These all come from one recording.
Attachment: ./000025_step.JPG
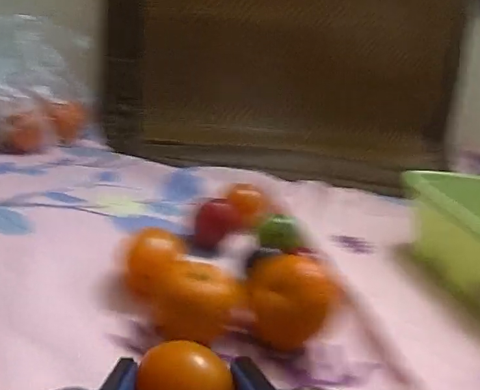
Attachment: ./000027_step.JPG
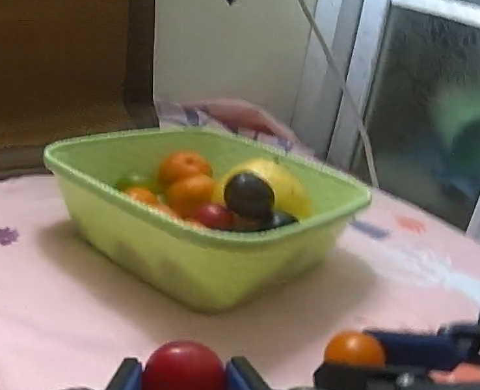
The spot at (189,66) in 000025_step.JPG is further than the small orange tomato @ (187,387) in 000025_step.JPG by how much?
0.313 m

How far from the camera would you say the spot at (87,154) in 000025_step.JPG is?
0.378 m

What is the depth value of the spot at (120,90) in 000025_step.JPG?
0.436 m

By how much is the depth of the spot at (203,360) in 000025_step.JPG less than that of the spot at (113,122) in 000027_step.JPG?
0.365 m

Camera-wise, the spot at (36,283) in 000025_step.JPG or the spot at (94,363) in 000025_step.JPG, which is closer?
the spot at (94,363) in 000025_step.JPG

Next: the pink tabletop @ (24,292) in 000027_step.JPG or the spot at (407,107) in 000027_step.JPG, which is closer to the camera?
the pink tabletop @ (24,292) in 000027_step.JPG

